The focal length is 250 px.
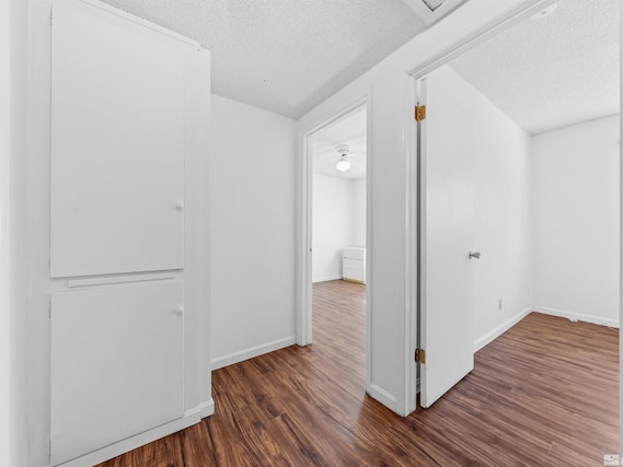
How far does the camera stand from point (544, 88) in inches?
94.1

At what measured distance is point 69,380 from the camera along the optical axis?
1095 mm

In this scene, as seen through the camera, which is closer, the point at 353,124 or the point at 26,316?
the point at 26,316

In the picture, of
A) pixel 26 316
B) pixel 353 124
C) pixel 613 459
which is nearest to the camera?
pixel 26 316

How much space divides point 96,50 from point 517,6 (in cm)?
191

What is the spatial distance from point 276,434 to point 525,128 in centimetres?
436

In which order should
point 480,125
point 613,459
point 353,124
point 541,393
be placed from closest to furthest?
point 613,459 → point 541,393 → point 480,125 → point 353,124

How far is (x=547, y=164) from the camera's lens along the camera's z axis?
3.59 meters

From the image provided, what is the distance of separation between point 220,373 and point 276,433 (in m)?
0.82

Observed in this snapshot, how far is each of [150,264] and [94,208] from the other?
14.4 inches

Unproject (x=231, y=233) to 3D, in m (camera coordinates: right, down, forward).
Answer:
(-0.71, 0.00, 2.18)

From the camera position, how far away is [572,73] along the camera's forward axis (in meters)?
2.17

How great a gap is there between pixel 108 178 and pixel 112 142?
18 centimetres

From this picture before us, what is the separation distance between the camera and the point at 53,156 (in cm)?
107

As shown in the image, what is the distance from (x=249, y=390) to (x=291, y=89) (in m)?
2.32

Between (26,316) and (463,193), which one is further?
(463,193)

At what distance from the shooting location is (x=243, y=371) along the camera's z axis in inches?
80.2

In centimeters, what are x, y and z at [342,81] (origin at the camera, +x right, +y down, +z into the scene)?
(23, -117, 198)

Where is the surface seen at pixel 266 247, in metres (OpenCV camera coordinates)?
(-0.44, 0.14, 2.41)

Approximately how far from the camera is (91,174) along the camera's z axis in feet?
3.76

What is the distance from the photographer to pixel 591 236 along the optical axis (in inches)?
129

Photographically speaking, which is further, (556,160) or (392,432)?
(556,160)

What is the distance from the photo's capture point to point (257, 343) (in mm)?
2328
